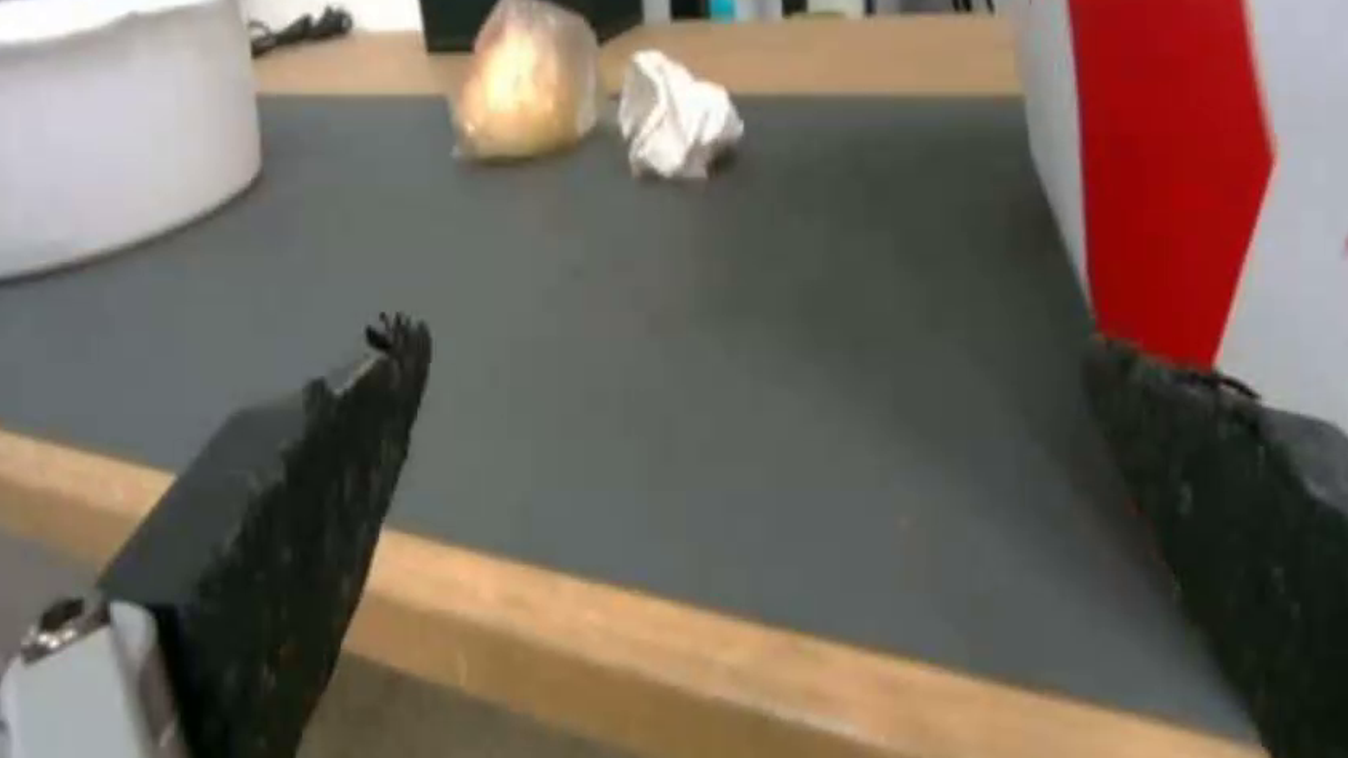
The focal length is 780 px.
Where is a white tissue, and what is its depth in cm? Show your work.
Position in the image: (678, 120)
Edge pixels: (619, 108), (742, 126)
Size in the image = sqrt((742 - 619)^2 + (126 - 108)^2) = 124 px
Actual size ≈ 7.1 cm
Depth = focal length * actual size / size in the image = 780 * 7.1 / 124 = 44.7 cm
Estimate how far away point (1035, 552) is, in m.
0.199
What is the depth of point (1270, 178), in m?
0.145
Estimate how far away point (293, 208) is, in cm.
46.4
